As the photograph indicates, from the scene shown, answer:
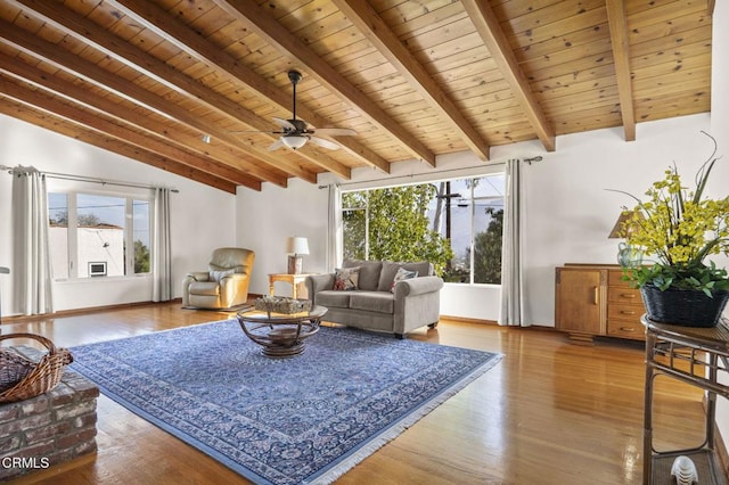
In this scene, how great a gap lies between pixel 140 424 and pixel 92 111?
5055 millimetres

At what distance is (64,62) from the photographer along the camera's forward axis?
13.3 ft

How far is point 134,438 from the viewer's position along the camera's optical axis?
2.19m

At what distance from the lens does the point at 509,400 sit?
274cm

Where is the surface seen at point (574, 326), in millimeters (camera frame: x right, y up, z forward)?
(2387, -951, 4414)

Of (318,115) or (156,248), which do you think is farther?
(156,248)

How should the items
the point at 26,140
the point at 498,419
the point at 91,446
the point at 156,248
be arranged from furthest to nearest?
1. the point at 156,248
2. the point at 26,140
3. the point at 498,419
4. the point at 91,446

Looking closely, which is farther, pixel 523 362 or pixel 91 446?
pixel 523 362

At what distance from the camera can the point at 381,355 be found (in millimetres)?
3787

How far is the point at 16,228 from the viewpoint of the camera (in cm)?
560

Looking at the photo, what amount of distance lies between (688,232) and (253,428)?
233 centimetres

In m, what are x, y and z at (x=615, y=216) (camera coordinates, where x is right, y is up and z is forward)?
(2.95, 0.30, 4.57)

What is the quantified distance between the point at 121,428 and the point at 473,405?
2.22 metres

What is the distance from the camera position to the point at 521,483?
1.78m

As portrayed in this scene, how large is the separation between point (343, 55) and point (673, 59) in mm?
2955

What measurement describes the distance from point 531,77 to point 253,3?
2.67m

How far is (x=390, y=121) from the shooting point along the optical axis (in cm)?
487

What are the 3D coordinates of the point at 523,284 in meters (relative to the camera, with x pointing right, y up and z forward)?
(2.07, -0.54, 5.06)

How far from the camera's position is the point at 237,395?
275 centimetres

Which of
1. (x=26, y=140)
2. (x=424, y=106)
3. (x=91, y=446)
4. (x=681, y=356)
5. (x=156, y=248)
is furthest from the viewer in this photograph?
(x=156, y=248)

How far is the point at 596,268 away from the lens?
431 cm

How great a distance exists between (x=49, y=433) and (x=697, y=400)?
4035mm

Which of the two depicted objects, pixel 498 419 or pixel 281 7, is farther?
pixel 281 7
